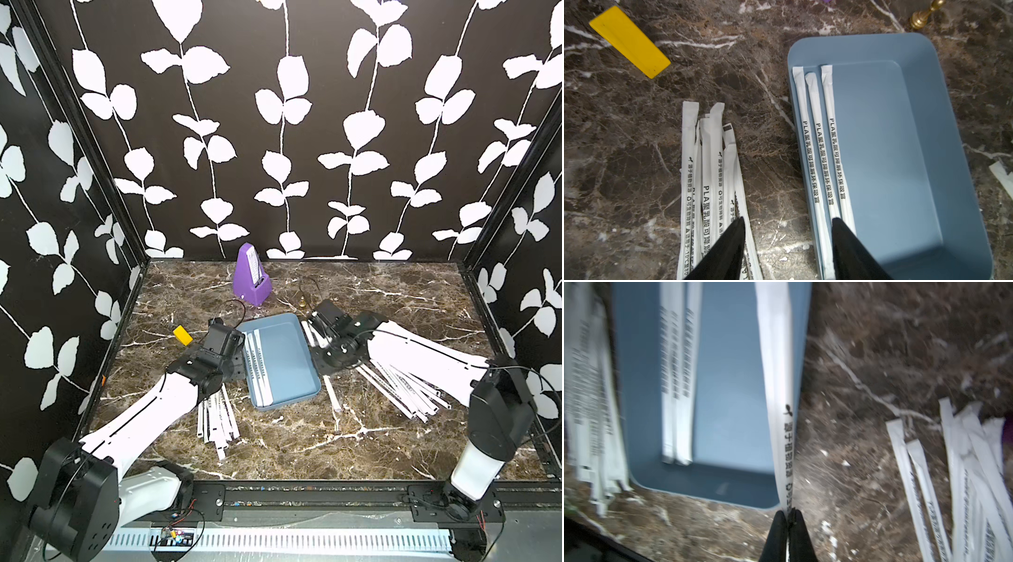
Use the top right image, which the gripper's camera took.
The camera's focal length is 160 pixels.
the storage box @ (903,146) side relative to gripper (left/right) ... Right
